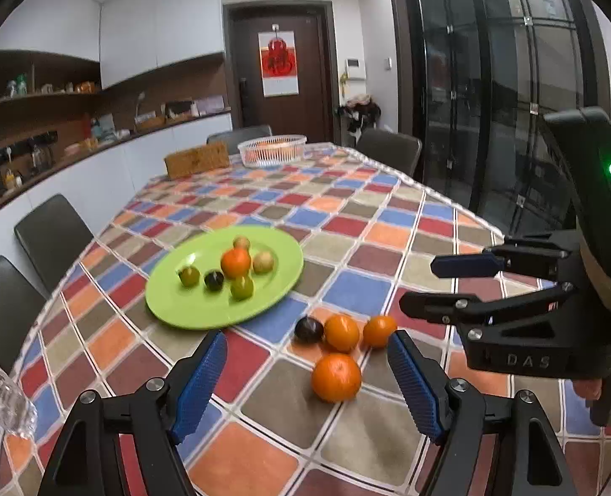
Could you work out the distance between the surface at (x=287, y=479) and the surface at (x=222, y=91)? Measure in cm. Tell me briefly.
Roughly 236.2 centimeters in a straight line.
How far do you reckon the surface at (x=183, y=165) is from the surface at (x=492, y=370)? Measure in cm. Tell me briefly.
I'd say 104.8 centimeters.
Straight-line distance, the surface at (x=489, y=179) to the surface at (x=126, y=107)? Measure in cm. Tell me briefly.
Looks like 274.6 centimeters.
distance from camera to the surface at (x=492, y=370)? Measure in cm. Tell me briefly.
It's roughly 7.8 centimeters from the lens.
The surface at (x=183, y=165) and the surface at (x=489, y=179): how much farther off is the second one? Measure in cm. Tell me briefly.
Depth difference is 28.4 centimeters.
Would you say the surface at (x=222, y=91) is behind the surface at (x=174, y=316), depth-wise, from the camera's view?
yes
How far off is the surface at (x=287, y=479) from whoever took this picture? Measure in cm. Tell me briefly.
Its depth is about 12.8 centimeters.
